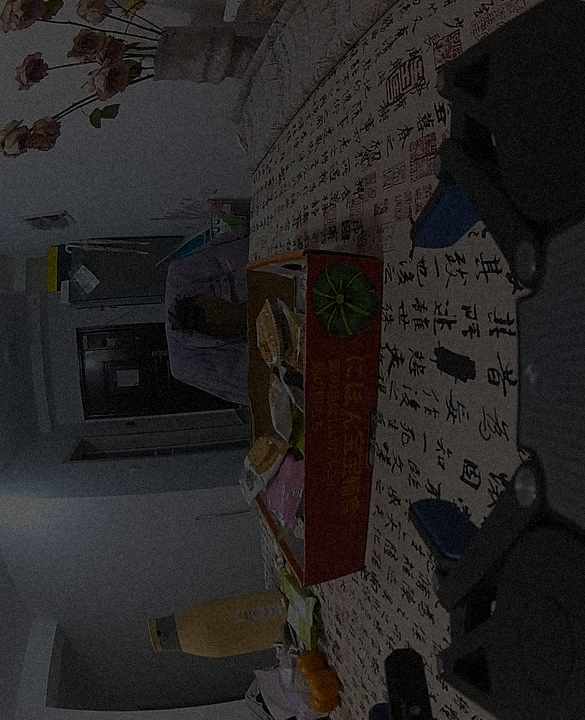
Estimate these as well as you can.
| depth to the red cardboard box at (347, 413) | 1.1 feet. |
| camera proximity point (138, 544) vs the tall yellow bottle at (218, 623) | The tall yellow bottle at (218, 623). |
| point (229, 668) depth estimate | 9.8 feet. |
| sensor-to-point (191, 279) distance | 4.2 feet. |
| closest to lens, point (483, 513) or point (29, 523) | Point (483, 513). |
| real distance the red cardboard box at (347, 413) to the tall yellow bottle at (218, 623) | 2.0 feet. |
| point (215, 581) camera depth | 9.5 feet. |
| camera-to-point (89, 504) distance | 8.4 feet. |
